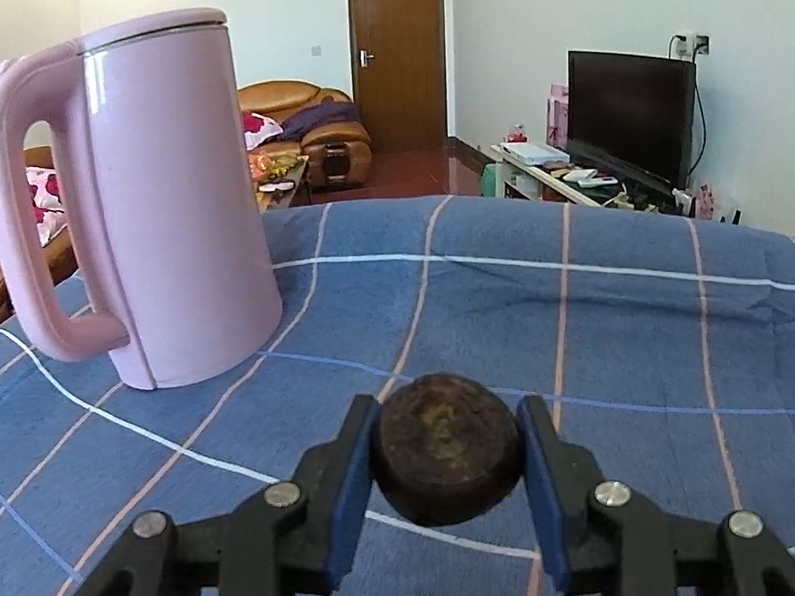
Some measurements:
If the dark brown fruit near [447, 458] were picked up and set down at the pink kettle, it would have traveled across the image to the left.
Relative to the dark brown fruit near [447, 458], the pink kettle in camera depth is farther.
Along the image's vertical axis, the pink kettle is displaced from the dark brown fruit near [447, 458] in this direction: up.
